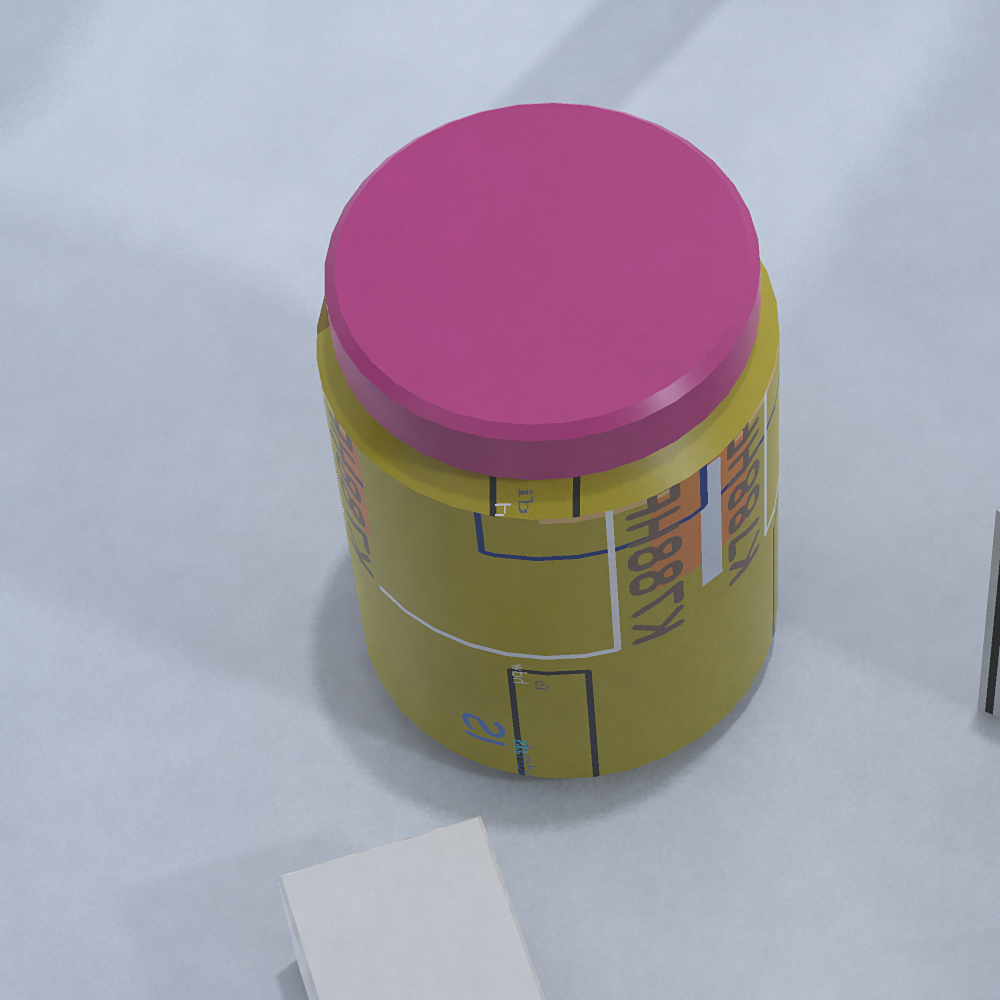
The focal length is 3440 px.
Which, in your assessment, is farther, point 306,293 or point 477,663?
point 306,293

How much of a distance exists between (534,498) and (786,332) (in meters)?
0.151

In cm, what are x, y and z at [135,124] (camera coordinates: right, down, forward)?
(-8.1, -8.4, 76.7)

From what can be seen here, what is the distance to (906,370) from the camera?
2.341ft

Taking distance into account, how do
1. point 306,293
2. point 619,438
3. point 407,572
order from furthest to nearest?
point 306,293, point 407,572, point 619,438

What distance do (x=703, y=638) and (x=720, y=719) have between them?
0.107 ft

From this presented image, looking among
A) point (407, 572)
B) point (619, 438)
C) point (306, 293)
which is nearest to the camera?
point (619, 438)

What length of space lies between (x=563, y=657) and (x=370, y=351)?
73mm

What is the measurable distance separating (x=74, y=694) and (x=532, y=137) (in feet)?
0.505

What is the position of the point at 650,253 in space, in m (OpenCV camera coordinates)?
(0.026, -0.042, 0.591)

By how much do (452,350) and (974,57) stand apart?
8.88 inches

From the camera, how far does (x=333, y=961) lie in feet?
1.985

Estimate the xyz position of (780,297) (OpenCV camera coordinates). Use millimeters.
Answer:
(59, -43, 727)

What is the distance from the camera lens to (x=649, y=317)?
583 millimetres

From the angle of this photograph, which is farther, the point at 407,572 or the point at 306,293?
the point at 306,293

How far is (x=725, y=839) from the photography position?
2.137ft

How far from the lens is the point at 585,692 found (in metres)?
0.630

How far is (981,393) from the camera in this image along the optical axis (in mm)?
709

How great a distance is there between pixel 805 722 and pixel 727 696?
0.020 m

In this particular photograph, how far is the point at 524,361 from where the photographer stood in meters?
0.580

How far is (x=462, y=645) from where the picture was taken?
2.048 ft

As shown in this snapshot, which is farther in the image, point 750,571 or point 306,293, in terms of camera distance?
point 306,293

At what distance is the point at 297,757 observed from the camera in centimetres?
66.8
